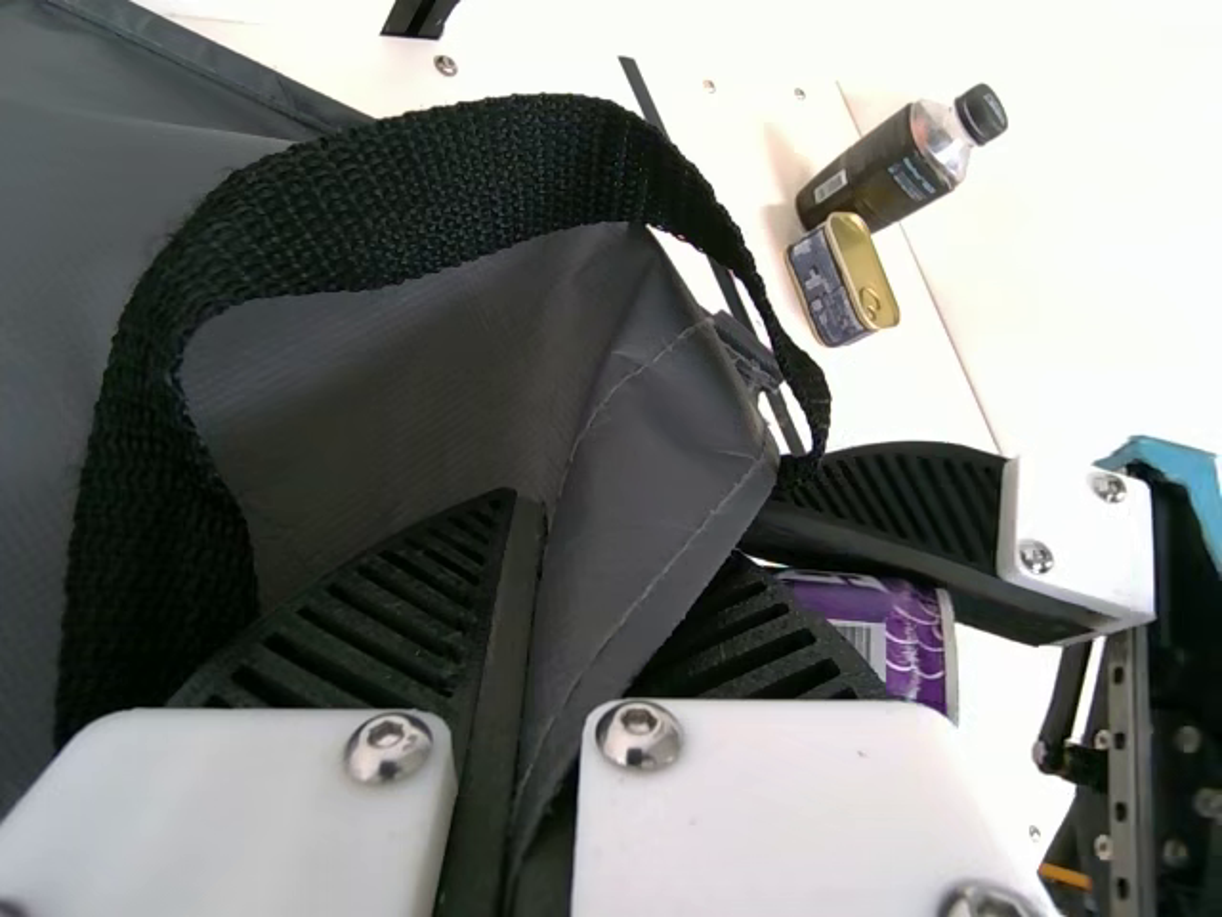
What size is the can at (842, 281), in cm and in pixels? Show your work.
Physical size ≈ 9.2 cm
Edges: (820, 226), (864, 336)
Apparent size = sqrt((864 - 820)^2 + (336 - 226)^2) = 118 px
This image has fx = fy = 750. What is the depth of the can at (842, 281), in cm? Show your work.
Distance from the camera = focal length * physical size / apparent size = 750 * 9.2 / 118 = 58.5 cm
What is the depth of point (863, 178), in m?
0.58
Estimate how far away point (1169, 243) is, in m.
0.59
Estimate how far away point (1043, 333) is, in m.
0.68
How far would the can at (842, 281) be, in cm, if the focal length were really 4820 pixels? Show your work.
Distance from the camera = focal length * physical size / apparent size = 4820 * 9.2 / 118 = 375.8 cm
